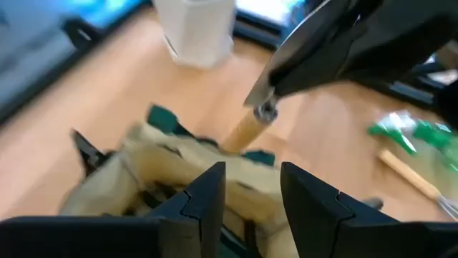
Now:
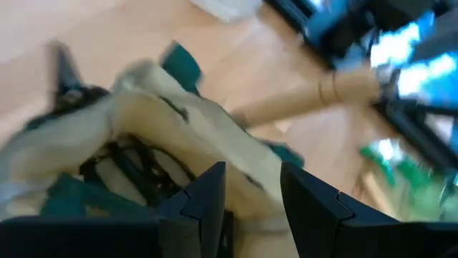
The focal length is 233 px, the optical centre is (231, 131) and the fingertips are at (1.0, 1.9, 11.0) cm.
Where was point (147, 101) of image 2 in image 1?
[149, 150]
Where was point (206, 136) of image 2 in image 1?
[196, 162]
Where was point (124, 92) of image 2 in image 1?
[127, 148]
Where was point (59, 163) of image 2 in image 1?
[102, 209]
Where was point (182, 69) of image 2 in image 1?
[162, 121]
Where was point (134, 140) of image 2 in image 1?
[159, 184]
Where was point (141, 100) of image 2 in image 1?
[144, 150]
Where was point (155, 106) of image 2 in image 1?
[157, 152]
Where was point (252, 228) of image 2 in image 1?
[274, 227]
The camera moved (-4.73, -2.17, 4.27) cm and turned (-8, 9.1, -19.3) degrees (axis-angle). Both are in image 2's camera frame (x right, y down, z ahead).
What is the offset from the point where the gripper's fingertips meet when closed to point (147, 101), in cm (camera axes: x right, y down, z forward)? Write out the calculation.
Same point in image 1: (149, 150)
Lens distortion: small
Without the rotation = (149, 150) rotated by (8, -9.1, 19.3) degrees = (108, 81)
Disparity in x = 108 − 147 = -39 px
Pixels from centre = 108 − 231 = -123 px
Depth = (focal length × move right − pixels from centre × move ahead) / disparity = (233 × (-4.73) − (-123) × 4.27) / (-39) = (-1102.09 − (-525.21)) / (-39) = -576.88 / (-39) = 14.8 cm
Right of the camera = (x − centre x) × depth / focal length = (147 − 231) × 14.8 / 233 = -5.3 cm
Down from the camera = (y − centre y) × depth / focal length = (101 − 131) × 14.8 / 233 = -1.9 cm
From the fingertips = (right, down, depth) − fingertips = (-5.3, -1.9, 14.8) − (1.0, 1.9, 11.0) = (-6.3, -3.8, 3.8) cm
Would the fingertips close on that exact spot? no
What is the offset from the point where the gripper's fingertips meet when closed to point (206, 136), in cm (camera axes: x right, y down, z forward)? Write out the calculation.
Same point in image 1: (196, 162)
Lens distortion: small
Without the rotation = (196, 162) rotated by (8, -9.1, 19.3) degrees = (155, 110)
Disparity in x = 155 − 206 = -51 px
Pixels from centre = 155 − 231 = -76 px
Depth = (focal length × move right − pixels from centre × move ahead) / disparity = (233 × (-4.73) − (-76) × 4.27) / (-51) = (-1102.09 − (-324.52)) / (-51) = -777.57 / (-51) = 15.2 cm
Right of the camera = (x − centre x) × depth / focal length = (206 − 231) × 15.2 / 233 = -1.6 cm
Down from the camera = (y − centre y) × depth / focal length = (136 − 131) × 15.2 / 233 = 0.3 cm
From the fingertips = (right, down, depth) − fingertips = (-1.6, 0.3, 15.2) − (1.0, 1.9, 11.0) = (-2.6, -1.6, 4.2) cm
Would the fingertips close on that exact spot? no
